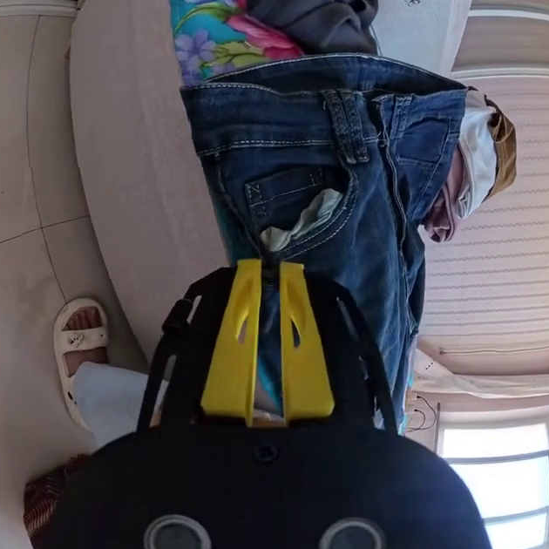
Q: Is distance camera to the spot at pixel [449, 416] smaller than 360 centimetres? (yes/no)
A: Yes
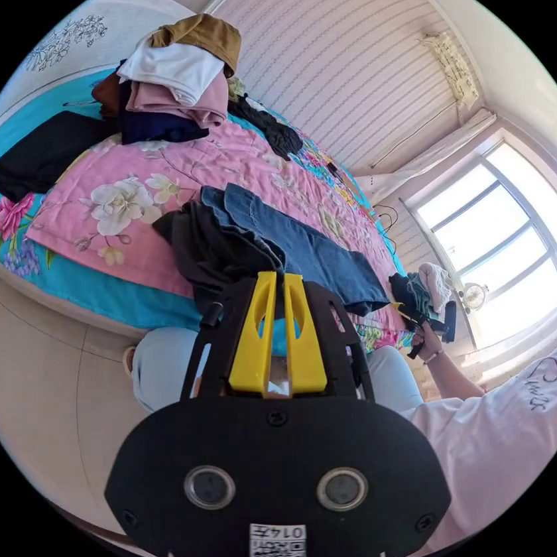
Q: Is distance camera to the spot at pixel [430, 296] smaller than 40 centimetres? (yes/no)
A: No
